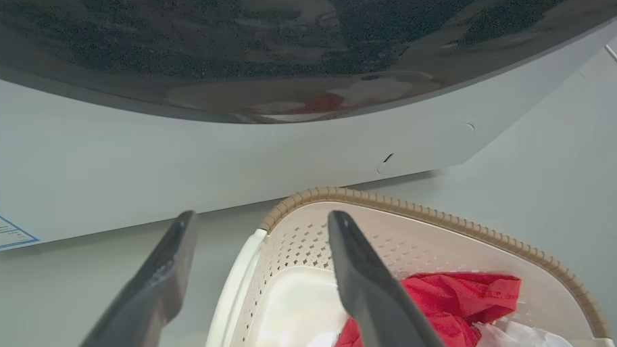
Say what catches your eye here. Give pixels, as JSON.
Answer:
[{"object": "washer", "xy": [165, 162]}]

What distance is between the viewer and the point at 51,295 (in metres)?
0.285

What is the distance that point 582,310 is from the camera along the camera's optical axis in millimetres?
257

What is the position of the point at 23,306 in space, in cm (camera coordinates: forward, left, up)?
(27.4, 28.0, -13.0)

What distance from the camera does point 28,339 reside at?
26.1 centimetres

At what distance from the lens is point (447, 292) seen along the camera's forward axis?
0.298 m

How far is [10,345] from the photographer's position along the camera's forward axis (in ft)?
0.833

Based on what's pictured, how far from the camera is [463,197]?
51.0cm

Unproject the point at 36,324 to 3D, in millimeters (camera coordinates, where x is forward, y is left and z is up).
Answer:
(270, 263, -145)

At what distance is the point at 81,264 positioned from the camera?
0.308 metres

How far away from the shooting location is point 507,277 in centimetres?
28.7
